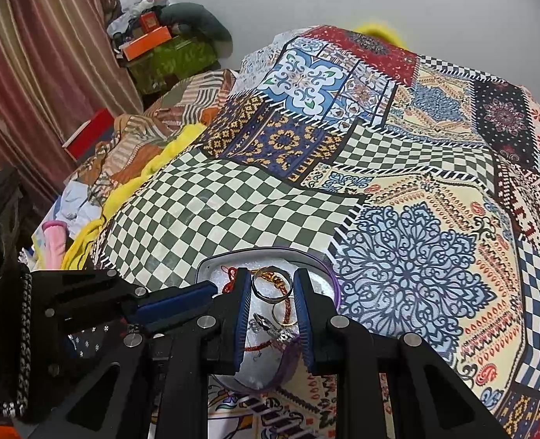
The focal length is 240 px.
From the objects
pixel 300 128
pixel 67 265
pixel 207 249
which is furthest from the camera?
pixel 67 265

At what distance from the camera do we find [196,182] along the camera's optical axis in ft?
0.842

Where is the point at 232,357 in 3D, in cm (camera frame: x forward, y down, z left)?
(6.6, 4.3, 1.2)

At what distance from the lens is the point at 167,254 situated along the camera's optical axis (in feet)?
0.709

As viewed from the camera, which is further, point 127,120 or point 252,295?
point 127,120

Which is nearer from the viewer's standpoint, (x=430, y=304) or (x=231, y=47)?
(x=430, y=304)

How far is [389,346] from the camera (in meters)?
0.066

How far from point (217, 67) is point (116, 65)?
2.388ft

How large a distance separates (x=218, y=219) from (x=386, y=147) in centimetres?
23.1

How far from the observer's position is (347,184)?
0.794ft

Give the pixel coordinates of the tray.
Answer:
(319, 287)

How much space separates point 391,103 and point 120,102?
1700 millimetres

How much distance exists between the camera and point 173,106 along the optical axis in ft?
2.718

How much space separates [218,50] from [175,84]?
2.233 feet

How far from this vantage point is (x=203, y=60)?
4.155ft

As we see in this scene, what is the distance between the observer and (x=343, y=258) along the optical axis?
0.169 m

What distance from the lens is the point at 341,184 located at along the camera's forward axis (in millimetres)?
245

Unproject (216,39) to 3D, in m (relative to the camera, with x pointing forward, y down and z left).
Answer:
(1.189, -1.146, 0.337)
